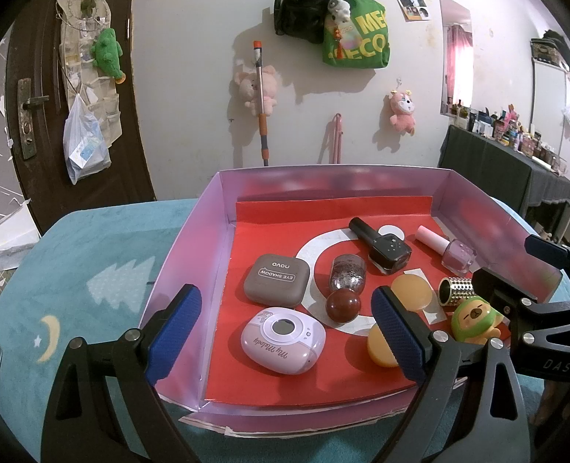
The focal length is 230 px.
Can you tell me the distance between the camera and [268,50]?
2.676 feet

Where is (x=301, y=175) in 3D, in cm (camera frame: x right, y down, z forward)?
(1.8, -6.2, 24.7)

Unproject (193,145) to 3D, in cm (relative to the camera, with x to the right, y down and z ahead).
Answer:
(-48.7, -45.4, 107.2)

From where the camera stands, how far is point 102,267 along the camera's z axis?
0.209 metres

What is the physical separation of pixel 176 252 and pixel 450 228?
320 mm

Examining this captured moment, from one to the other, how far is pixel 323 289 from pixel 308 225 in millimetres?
93

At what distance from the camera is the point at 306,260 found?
8.62 inches

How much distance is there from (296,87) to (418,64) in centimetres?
73.1

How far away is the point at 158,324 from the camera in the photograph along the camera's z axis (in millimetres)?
74

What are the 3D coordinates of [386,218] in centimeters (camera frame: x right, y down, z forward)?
(12.6, -1.5, 26.4)

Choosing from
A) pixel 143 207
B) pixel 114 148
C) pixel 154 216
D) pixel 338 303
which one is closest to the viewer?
pixel 338 303

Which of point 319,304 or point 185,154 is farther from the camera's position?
point 185,154

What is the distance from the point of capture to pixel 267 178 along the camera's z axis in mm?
247

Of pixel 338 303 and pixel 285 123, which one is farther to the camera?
pixel 285 123

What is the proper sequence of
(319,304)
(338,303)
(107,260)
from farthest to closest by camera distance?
1. (107,260)
2. (319,304)
3. (338,303)

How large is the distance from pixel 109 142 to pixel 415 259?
1103mm

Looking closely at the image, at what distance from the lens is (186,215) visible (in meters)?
0.294

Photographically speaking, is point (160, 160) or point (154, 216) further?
point (160, 160)

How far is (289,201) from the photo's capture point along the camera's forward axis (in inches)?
10.04

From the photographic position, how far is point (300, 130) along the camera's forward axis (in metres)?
1.073

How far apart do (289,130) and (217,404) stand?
3.756 ft

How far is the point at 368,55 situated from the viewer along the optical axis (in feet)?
2.380

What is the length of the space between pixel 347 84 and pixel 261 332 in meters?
1.178
